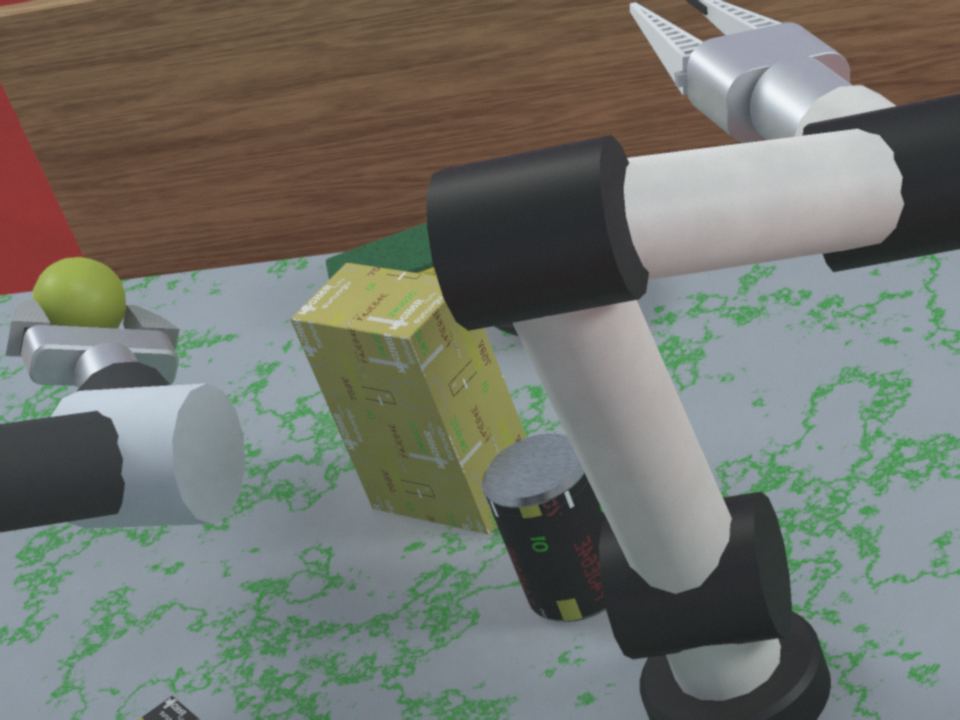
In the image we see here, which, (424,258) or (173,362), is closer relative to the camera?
(173,362)

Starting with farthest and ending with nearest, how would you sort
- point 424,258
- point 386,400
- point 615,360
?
point 424,258 > point 386,400 > point 615,360

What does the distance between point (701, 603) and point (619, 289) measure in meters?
0.276

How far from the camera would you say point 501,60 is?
244.1 centimetres

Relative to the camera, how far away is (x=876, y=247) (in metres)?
1.633

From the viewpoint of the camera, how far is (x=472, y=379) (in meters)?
1.971

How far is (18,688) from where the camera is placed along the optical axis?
6.692 ft

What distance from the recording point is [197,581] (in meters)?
2.076

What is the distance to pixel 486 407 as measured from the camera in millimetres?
1987

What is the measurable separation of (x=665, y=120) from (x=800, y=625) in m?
0.764

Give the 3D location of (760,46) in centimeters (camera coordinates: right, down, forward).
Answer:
(17.6, -19.7, 177.5)

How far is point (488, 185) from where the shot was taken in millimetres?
1491

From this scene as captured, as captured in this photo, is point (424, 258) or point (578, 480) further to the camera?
point (424, 258)

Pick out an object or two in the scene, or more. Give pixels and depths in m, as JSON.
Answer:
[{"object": "box", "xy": [409, 393], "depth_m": 1.955}]

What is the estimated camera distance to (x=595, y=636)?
1882 mm

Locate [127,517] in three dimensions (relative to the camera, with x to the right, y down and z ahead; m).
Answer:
(-0.242, 0.108, 1.943)

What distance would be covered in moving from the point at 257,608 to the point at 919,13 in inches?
29.48

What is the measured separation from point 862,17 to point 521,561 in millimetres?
673
